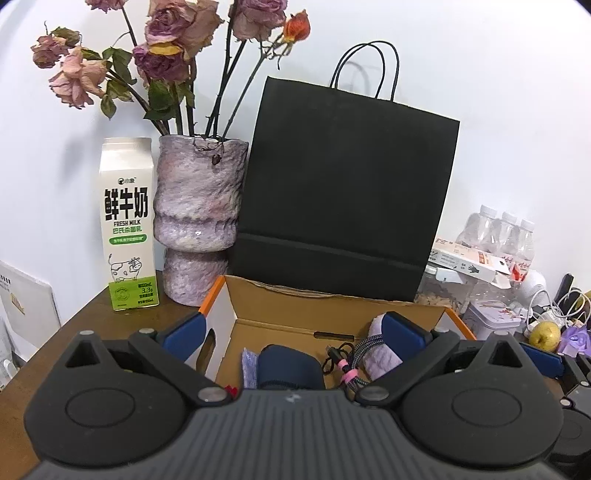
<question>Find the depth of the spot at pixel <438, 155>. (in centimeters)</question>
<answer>About 29 cm.</answer>
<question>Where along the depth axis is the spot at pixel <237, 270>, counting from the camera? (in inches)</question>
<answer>The camera is 14 in from the spot at pixel <237, 270>.</answer>
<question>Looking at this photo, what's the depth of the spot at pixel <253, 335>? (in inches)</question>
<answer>It's 14 in away.</answer>
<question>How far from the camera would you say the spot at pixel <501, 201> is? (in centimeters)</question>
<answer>42 cm from the camera.</answer>
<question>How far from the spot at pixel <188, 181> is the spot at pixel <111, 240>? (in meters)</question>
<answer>It comes to 0.13 m.</answer>
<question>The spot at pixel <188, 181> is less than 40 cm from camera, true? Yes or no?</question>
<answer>Yes.</answer>
